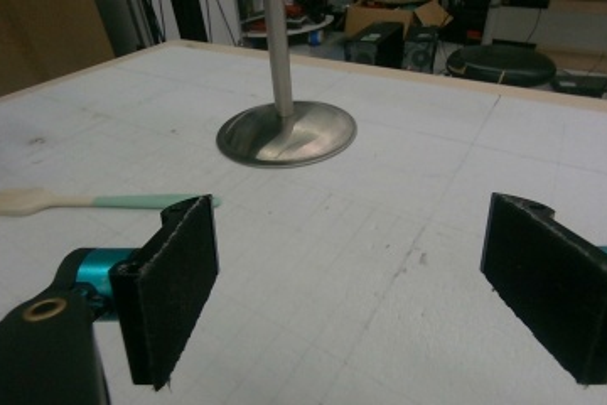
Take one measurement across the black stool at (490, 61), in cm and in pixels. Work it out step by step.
True size ≈ 29.9 cm
Endpoints: (449, 56), (554, 71)
Size in pixels = √((554 - 449)² + (71 - 56)²) = 106 px
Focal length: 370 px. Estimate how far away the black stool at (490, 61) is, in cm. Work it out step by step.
Distance = focal length × true size / size in pixels = 370 × 29.9 / 106 = 104.4 cm
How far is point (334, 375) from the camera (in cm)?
18.3
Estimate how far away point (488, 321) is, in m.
0.20
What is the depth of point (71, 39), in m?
1.65
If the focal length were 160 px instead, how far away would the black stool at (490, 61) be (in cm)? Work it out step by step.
Distance = focal length × true size / size in pixels = 160 × 29.9 / 106 = 45.1 cm
